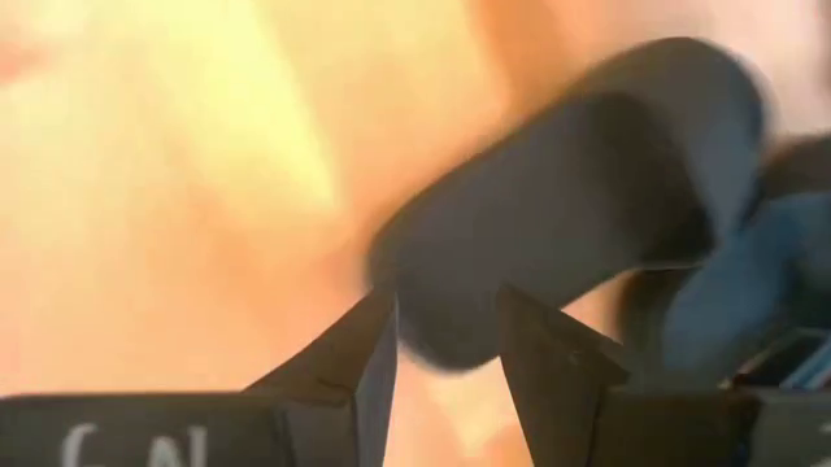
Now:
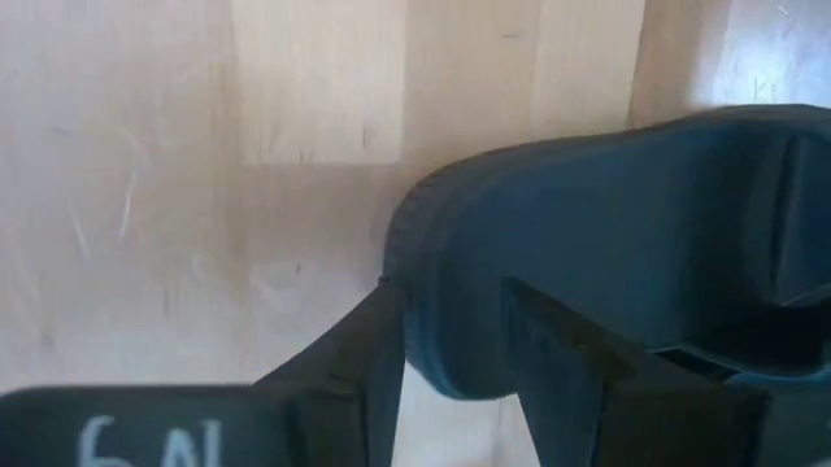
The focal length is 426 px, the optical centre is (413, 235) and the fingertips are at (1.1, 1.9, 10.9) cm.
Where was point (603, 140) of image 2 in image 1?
[496, 149]
